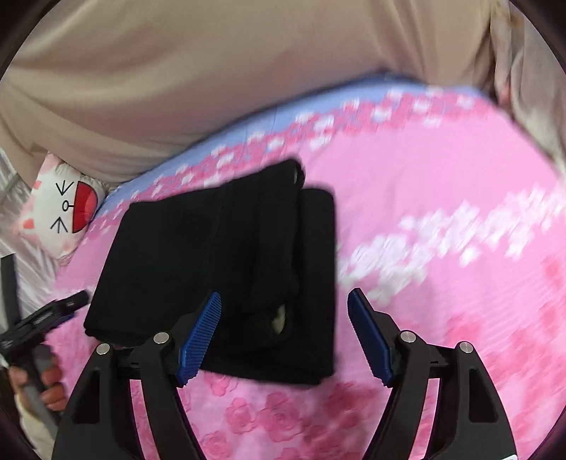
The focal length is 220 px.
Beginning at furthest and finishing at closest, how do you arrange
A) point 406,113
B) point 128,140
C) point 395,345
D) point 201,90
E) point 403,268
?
point 128,140
point 201,90
point 406,113
point 403,268
point 395,345

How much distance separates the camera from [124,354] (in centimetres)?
6.4

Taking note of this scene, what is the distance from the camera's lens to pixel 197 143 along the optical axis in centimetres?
50.1

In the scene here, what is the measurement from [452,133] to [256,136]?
0.35 m

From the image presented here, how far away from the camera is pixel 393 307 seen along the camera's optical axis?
0.469ft

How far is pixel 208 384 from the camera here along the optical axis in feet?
0.50

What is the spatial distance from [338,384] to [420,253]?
121 mm

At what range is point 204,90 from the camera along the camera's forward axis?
0.32 meters

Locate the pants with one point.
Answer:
(219, 254)

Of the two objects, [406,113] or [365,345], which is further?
[406,113]

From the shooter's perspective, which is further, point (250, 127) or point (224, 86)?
point (250, 127)

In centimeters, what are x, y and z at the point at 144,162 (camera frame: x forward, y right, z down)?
(52.0, -41.1, -22.2)

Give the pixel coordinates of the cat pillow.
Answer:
(60, 212)

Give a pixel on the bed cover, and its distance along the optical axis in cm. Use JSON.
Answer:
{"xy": [442, 265], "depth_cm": 14.3}

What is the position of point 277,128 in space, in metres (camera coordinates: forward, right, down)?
(0.389, -0.012, -0.213)

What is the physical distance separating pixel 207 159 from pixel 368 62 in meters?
0.40

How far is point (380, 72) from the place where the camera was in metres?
0.34

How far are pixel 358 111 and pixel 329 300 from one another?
32.7 centimetres

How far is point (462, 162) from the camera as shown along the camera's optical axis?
19.1 cm

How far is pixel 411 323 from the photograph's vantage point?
0.13 meters
